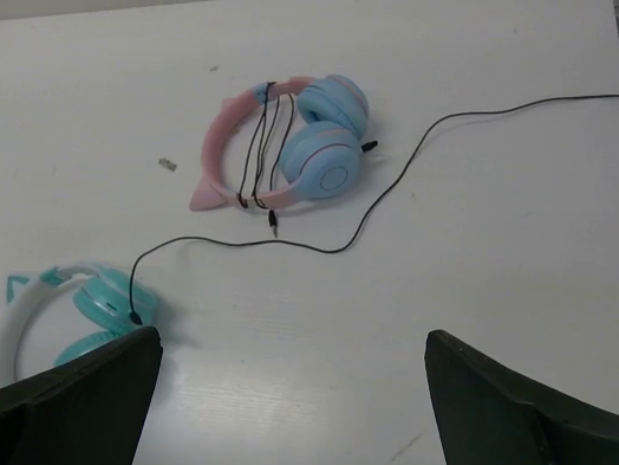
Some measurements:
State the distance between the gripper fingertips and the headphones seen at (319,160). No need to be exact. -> About 14 in
